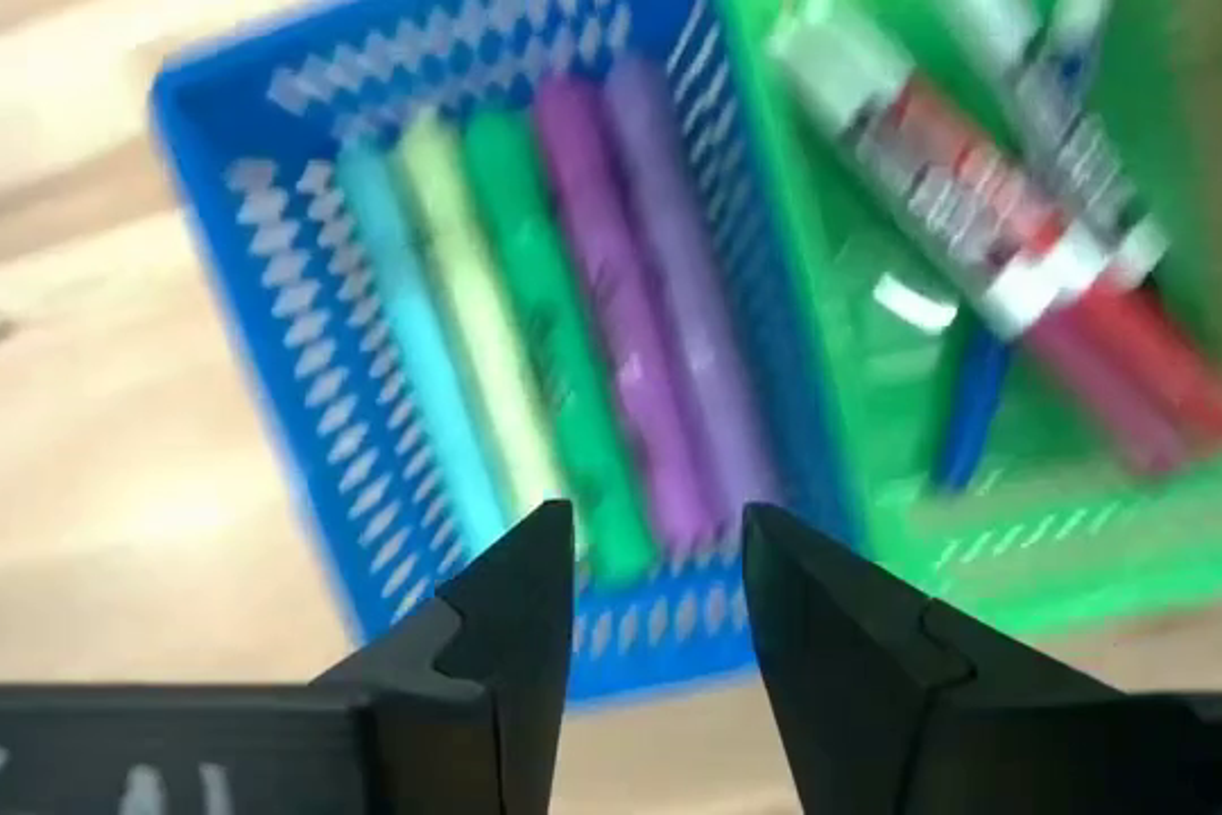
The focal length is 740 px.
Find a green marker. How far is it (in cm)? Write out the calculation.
Location: (498, 148)
Endpoints: (486, 111), (632, 578)
Size in the image = sqrt((632 - 486)**2 + (578 - 111)**2) = 489 px
Actual size ~ 12.1 cm
Distance = focal length * actual size / size in the image = 740 * 12.1 / 489 = 18.3 cm
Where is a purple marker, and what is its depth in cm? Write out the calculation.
Location: (569, 105)
Endpoints: (556, 78), (692, 543)
Size in the image = sqrt((692 - 556)**2 + (543 - 78)**2) = 484 px
Actual size ~ 11.9 cm
Distance = focal length * actual size / size in the image = 740 * 11.9 / 484 = 18.2 cm
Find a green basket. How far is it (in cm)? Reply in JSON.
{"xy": [1073, 544], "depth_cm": 16.0}
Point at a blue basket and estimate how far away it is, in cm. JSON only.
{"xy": [293, 89], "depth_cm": 15.4}
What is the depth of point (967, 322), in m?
0.183
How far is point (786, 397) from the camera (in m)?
0.168
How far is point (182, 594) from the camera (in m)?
0.236
